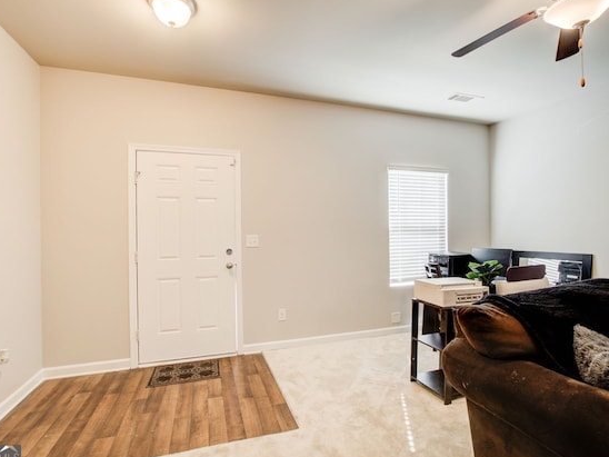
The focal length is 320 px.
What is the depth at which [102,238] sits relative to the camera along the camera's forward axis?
2907 millimetres

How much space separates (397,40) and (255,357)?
10.0 ft

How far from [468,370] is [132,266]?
9.33ft

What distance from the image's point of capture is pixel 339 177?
12.0 ft

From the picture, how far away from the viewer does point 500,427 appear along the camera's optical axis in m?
1.16

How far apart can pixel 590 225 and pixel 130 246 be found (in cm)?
455

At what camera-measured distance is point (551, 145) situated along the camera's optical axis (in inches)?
143

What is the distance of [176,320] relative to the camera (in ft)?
10.1

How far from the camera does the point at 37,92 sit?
8.96 feet

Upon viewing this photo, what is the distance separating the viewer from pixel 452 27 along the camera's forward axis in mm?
2243

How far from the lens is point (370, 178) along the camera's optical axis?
12.5 feet

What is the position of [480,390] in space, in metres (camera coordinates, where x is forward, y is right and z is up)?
(1.16, 0.64, -0.59)

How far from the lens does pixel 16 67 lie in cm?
244

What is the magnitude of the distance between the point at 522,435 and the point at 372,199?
2931 mm

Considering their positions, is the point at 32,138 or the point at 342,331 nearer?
the point at 32,138

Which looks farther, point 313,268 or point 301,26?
point 313,268

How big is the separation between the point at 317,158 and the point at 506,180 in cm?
260

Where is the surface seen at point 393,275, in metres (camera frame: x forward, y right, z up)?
(3.92, 1.10, -0.58)

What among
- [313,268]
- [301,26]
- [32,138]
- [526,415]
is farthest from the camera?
[313,268]

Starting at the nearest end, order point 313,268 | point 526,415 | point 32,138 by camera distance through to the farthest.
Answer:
point 526,415
point 32,138
point 313,268

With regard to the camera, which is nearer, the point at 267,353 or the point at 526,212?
the point at 267,353

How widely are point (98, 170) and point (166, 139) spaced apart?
0.65m

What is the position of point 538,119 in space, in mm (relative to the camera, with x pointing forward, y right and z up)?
(3771, 2775, 1291)
